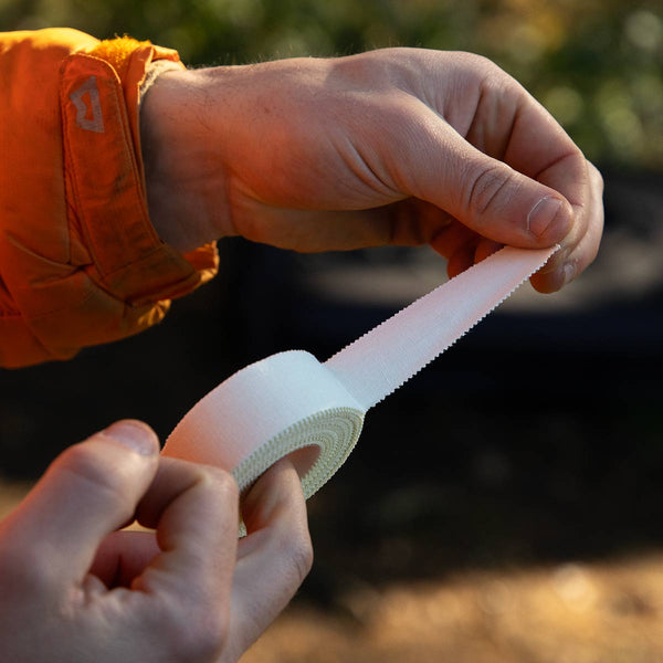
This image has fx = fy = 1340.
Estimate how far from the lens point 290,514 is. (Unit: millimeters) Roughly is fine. 398
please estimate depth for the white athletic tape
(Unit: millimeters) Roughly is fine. 428
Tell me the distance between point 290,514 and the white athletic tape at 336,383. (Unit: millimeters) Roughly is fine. 50
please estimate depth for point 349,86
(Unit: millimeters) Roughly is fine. 496
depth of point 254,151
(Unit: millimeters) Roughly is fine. 508
